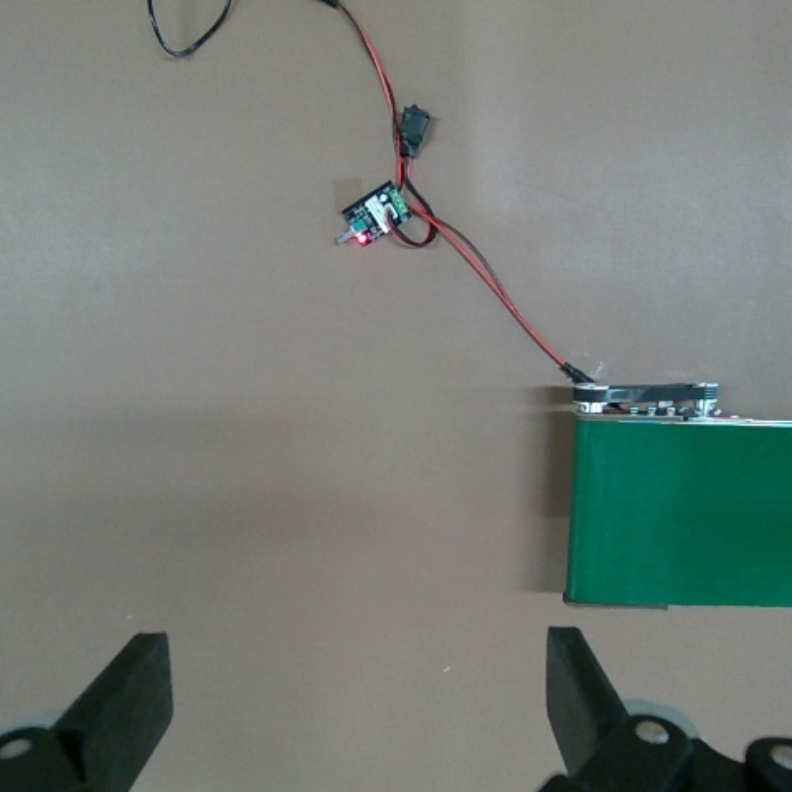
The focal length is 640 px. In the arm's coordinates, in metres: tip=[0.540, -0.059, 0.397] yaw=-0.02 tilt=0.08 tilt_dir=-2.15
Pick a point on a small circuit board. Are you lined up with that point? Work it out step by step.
Small circuit board: pixel (375, 216)
Spot straight below the gripper: (410, 402)
Error right in the image ≈ -0.027 m
Error up in the image ≈ 0.157 m
Image right, in the arm's axes = (cos(yaw), sin(yaw)) = (cos(-0.02), sin(-0.02)) = (1.000, -0.020)
Image up, in the arm's axes = (-sin(yaw), cos(yaw)) = (0.020, 1.000)
Move = error right × image right + error up × image up = -0.027 × (1.000, -0.020) + 0.157 × (0.020, 1.000) = (-0.024, 0.158) m
New position = tip + move = (0.540, -0.059) + (-0.024, 0.158) = (0.516, 0.099) m
Length of the move = √((-0.024)² + 0.158²) = 0.160 m
Lined up (within 0.02 m)? 0.160 ≥ 0.02, so no
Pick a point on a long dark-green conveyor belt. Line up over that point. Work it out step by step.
Long dark-green conveyor belt: pixel (744, 512)
Spot straight below the gripper: (410, 402)
Error right in the image ≈ 0.262 m
Error up in the image ≈ -0.080 m
Image right, in the arm's axes = (cos(yaw), sin(yaw)) = (cos(-0.02), sin(-0.02)) = (1.000, -0.020)
Image up, in the arm's axes = (-sin(yaw), cos(yaw)) = (0.020, 1.000)
Move = error right × image right + error up × image up = 0.262 × (1.000, -0.020) + (-0.080) × (0.020, 1.000) = (0.260, -0.085) m
New position = tip + move = (0.540, -0.059) + (0.260, -0.085) = (0.800, -0.144) m
Length of the move = √(0.260² + (-0.085)²) = 0.274 m
Lined up already (within 0.02 m)? 0.274 ≥ 0.02, so no
